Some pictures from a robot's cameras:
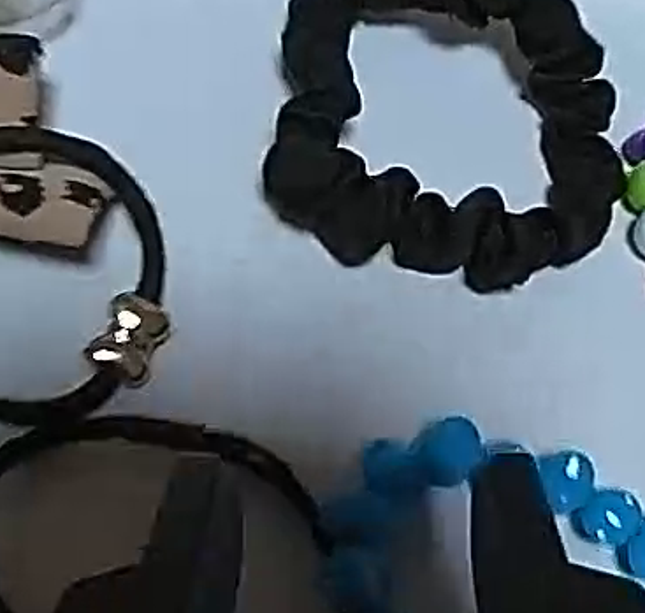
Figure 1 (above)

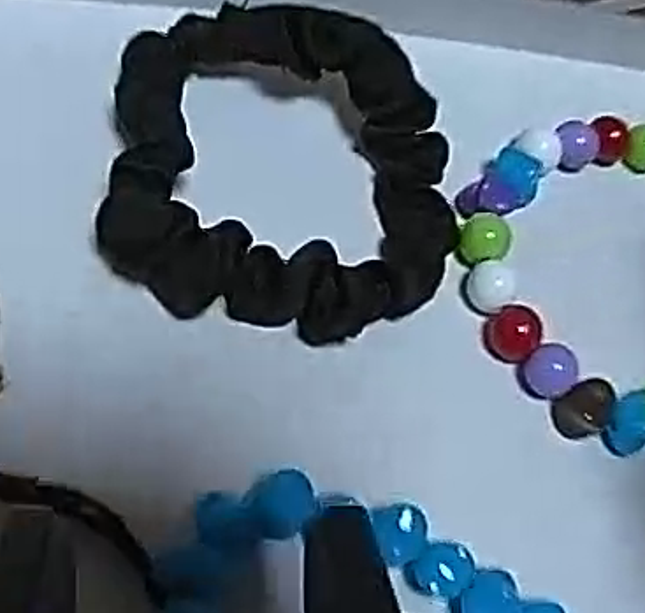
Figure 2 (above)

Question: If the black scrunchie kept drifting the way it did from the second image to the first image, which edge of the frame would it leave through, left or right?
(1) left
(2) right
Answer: 2

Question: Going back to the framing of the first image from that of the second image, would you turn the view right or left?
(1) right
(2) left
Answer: 2

